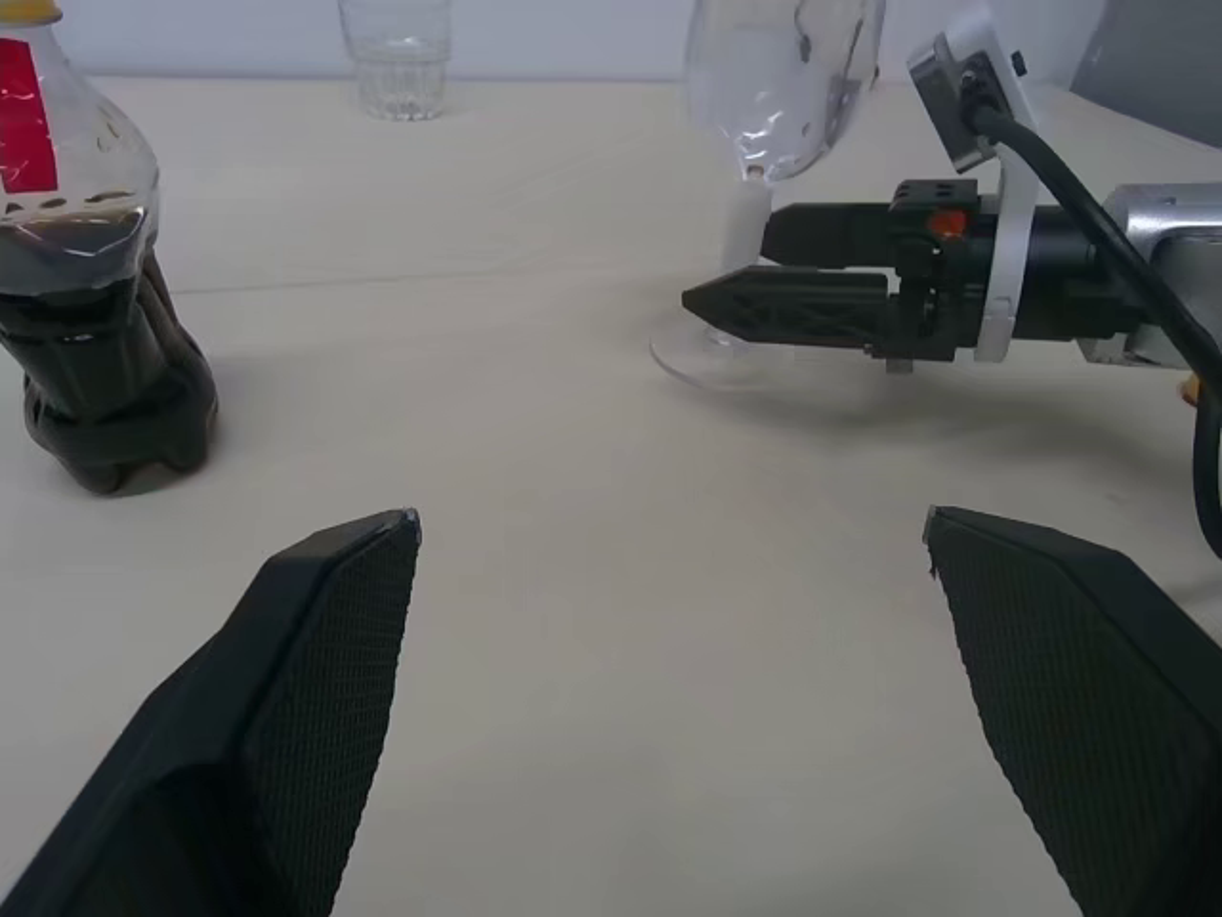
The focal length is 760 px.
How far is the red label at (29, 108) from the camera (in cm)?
18.6
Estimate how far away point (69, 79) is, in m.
0.20
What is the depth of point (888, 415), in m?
0.32
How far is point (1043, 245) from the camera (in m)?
0.24
